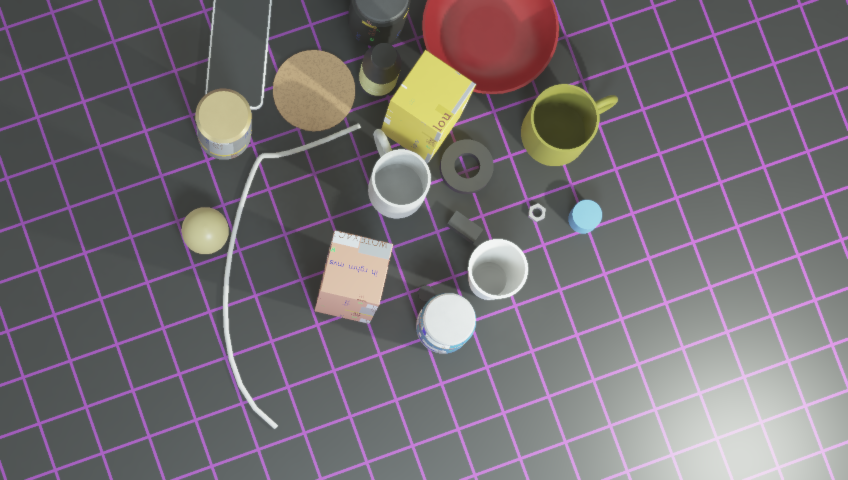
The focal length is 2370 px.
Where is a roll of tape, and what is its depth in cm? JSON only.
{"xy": [471, 151], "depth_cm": 291.1}
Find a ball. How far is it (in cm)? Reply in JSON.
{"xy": [205, 230], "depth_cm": 283.6}
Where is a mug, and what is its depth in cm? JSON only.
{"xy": [397, 180], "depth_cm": 291.5}
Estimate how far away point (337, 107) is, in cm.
292.1
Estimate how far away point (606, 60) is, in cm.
295.9
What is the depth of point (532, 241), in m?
2.921
